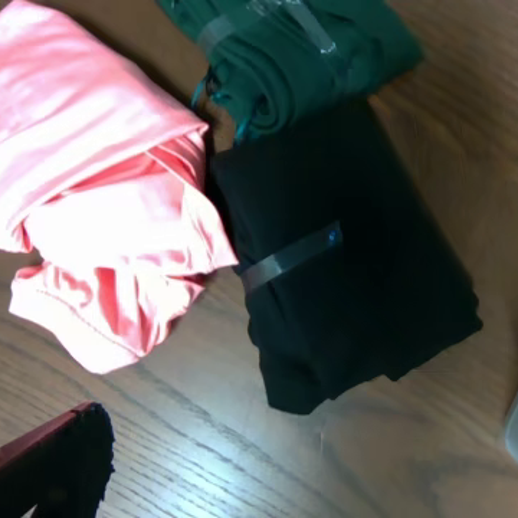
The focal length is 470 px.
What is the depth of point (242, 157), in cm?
28.9
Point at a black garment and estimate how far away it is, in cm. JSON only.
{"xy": [360, 314], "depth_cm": 27.6}
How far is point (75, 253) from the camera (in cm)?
27.0
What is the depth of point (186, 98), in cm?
33.3
